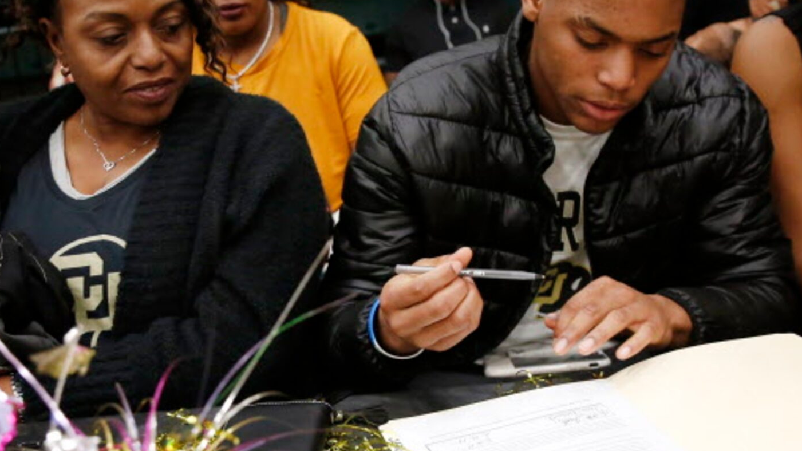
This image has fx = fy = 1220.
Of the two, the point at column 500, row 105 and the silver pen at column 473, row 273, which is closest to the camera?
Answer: Should be the silver pen at column 473, row 273.
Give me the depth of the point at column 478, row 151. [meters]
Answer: That's 1.227 meters.
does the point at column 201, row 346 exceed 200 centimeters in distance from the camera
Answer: No
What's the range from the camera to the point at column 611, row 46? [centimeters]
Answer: The camera is 111.7 centimeters from the point at column 611, row 46.
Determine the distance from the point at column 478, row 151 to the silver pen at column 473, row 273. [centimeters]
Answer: Around 27.8 centimeters, point to point.
